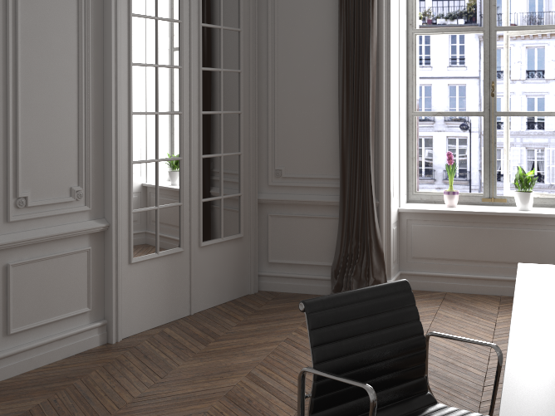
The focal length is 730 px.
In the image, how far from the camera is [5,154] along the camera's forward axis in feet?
14.2

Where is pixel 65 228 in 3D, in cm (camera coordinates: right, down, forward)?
(-130, 12, 468)

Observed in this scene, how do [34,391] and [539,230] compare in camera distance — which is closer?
[34,391]

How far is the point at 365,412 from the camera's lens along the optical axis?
251cm

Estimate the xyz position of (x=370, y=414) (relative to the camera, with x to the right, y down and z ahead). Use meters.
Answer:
(0.26, 0.57, 2.10)

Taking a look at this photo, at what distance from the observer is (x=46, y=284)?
464 cm

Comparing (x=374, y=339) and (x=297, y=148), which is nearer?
(x=374, y=339)

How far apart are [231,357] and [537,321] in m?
2.40

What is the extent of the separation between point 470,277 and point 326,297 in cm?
392

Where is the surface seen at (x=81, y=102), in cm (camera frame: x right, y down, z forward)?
(-124, -67, 470)

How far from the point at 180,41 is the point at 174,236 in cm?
142

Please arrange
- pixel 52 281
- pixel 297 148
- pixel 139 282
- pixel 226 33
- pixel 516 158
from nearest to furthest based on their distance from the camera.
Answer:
1. pixel 52 281
2. pixel 139 282
3. pixel 226 33
4. pixel 297 148
5. pixel 516 158

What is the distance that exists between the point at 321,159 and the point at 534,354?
12.5ft

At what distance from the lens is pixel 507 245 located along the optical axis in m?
5.97

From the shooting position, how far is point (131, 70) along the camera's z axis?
4.95m

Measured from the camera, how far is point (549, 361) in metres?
2.31

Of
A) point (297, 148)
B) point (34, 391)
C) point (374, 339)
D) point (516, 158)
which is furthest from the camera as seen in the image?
point (516, 158)

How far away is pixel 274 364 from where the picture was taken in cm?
457

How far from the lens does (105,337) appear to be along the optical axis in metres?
5.04

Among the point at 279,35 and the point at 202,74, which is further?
the point at 279,35

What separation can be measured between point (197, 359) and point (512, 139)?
5654 millimetres

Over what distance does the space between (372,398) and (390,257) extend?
12.9 ft

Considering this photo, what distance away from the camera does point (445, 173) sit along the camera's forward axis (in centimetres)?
917
